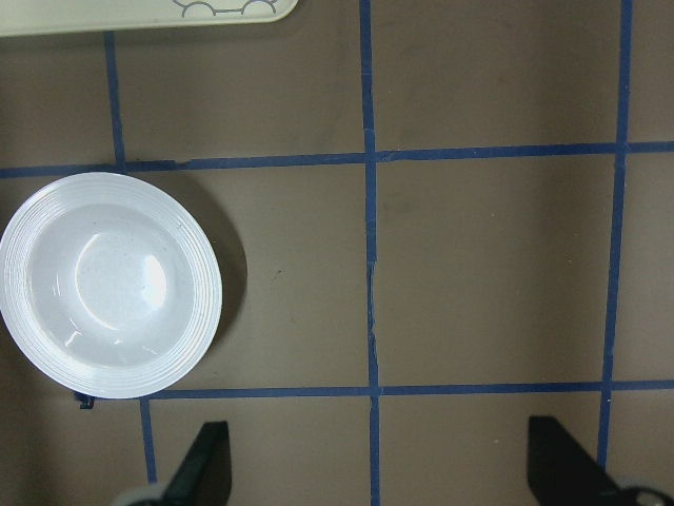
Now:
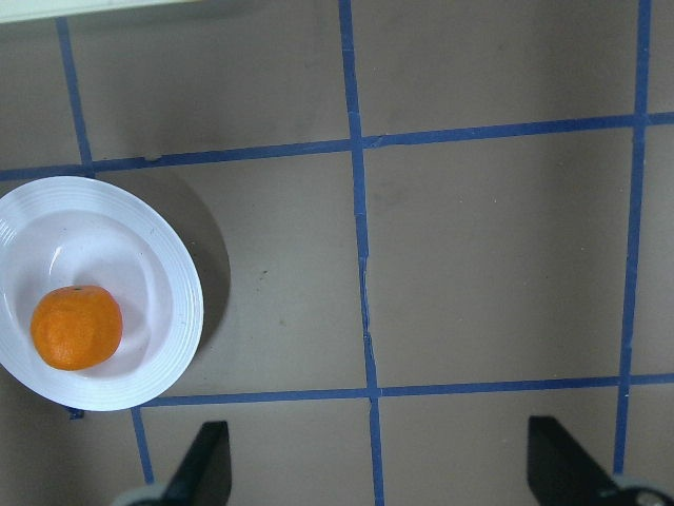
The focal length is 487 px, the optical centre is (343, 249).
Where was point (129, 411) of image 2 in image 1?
[137, 402]
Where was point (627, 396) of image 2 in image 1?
[609, 401]
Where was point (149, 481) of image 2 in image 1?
[151, 477]
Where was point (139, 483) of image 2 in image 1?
[141, 481]
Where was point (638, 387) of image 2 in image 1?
[619, 392]
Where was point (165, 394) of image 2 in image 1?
[175, 387]
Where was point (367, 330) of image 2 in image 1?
[371, 330]
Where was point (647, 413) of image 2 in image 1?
[627, 418]
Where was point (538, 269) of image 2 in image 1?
[530, 278]
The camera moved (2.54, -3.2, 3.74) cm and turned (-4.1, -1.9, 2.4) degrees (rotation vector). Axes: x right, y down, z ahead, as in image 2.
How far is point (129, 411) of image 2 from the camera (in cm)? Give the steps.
In image 1: (137, 402)
Lens distortion: small
Without the rotation = (137, 402) rotated by (4.1, 1.9, -2.4) degrees = (165, 371)
Disparity in y = 371 - 411 = -40 px
Pixels from centre = 371 - 249 = 122 px
Depth = (focal length * move down - pixels from centre * move ahead) / disparity = (487 * (-3.2) - 122 * 3.74) / (-40) = (-1558.4 - 456.28) / (-40) = -2014.68 / (-40) = 50.4 cm
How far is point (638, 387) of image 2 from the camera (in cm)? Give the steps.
In image 1: (619, 392)
Lens distortion: small
Without the rotation = (619, 392) rotated by (4.1, 1.9, -2.4) degrees = (641, 345)
Disparity in y = 345 - 387 = -42 px
Pixels from centre = 345 - 249 = 96 px
Depth = (focal length * move down - pixels from centre * move ahead) / disparity = (487 * (-3.2) - 96 * 3.74) / (-42) = (-1558.4 - 359.04) / (-42) = -1917.44 / (-42) = 45.7 cm
